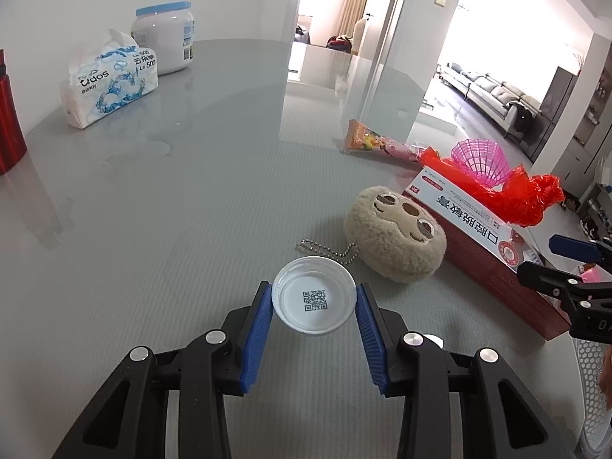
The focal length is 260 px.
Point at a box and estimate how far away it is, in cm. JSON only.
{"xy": [475, 219], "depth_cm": 18.4}
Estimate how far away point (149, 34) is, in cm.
32.3
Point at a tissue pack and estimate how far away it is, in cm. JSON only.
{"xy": [110, 83], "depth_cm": 24.7}
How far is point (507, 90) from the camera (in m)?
3.586
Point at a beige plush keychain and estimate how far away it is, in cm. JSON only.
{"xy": [395, 232], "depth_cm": 15.5}
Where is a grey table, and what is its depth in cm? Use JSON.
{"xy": [144, 215], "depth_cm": 17.7}
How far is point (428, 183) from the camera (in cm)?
20.4
